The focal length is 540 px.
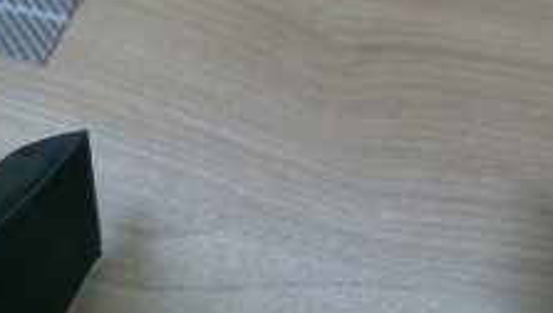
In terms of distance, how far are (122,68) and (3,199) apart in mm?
60

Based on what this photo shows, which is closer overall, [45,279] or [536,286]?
[45,279]

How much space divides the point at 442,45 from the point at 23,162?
0.291 ft

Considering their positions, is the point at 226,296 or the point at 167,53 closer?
the point at 226,296

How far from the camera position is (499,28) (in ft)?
0.396

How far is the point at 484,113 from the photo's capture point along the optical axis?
0.371 feet

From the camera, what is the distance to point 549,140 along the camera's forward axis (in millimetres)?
110

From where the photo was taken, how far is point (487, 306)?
9.9 cm

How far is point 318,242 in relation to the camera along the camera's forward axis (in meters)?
0.104

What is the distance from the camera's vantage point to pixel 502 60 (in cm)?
11.8

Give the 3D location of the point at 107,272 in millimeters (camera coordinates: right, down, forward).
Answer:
(-31, 21, 103)

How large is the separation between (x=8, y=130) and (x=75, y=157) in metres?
0.046

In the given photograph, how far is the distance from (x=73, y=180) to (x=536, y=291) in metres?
0.083

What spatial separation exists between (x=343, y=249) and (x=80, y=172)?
5.0 centimetres

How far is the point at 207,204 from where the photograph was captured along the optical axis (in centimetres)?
10.8

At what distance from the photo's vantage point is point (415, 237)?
104mm

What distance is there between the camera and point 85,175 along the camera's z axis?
0.271ft

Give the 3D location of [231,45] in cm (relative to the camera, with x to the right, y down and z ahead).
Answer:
(-1.0, -2.5, 12.1)

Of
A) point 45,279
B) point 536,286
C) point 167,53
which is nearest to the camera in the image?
point 45,279

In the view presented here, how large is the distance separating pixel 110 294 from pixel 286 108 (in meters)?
0.050

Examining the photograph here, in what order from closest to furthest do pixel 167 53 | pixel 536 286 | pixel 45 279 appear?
pixel 45 279 → pixel 536 286 → pixel 167 53

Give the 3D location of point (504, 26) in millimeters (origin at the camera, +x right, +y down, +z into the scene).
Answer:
(53, -30, 121)

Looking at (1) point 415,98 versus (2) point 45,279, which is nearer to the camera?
(2) point 45,279
